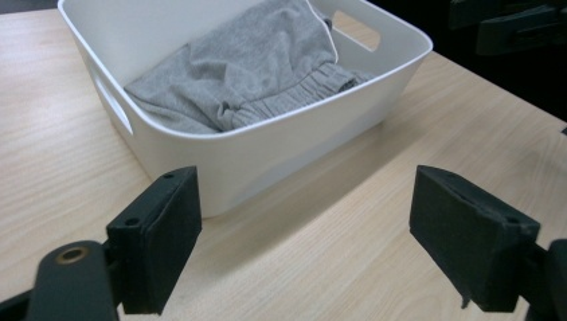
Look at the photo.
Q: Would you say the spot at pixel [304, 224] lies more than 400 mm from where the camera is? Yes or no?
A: No.
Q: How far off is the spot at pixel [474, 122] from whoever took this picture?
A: 375 mm.
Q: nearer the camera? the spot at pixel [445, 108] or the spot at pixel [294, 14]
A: The spot at pixel [294, 14].
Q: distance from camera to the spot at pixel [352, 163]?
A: 286 mm.
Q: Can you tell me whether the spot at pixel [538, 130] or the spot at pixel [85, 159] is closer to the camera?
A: The spot at pixel [85, 159].
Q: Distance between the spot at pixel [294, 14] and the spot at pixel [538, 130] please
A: 357 mm.
